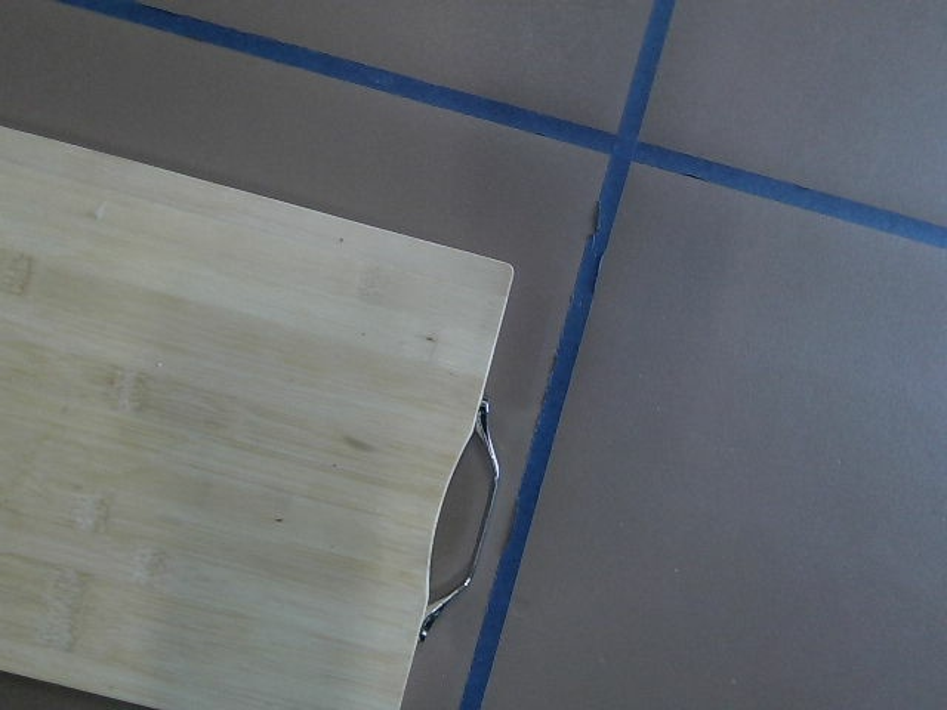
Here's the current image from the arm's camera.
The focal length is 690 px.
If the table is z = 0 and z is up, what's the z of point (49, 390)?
2.1 cm

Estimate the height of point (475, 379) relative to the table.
1.5 cm

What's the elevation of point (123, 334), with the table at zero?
1.9 cm

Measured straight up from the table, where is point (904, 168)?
0.0 cm

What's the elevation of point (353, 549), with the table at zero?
1.8 cm

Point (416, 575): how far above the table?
1.6 cm

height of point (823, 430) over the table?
0.0 cm

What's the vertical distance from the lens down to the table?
33.0 cm

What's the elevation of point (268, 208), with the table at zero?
1.5 cm

